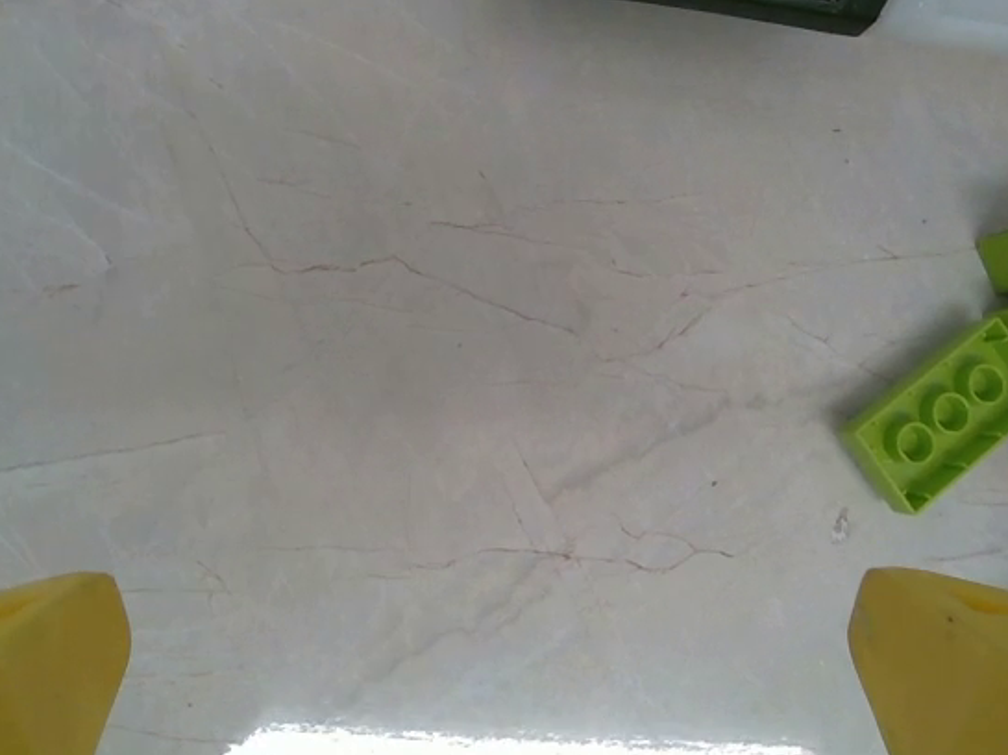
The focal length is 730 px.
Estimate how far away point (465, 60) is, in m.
0.231
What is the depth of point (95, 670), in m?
0.086
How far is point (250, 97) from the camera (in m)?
0.221
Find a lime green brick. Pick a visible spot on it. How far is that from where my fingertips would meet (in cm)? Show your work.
Where the fingertips would meet: at (487, 610), depth ≈ 9.3 cm
Lime green brick: at (921, 435), depth ≈ 22.3 cm
Forward = object depth - fingertip depth = 22.3 - 9.3 = 13.0 cm
Right of the fingertips ≈ 13.6 cm
Down from the fingertips ≈ -0.4 cm
Total distance = √(forward² + right² + down²) = √(13.0² + 13.6² + (-0.4)²) = 18.8 cm
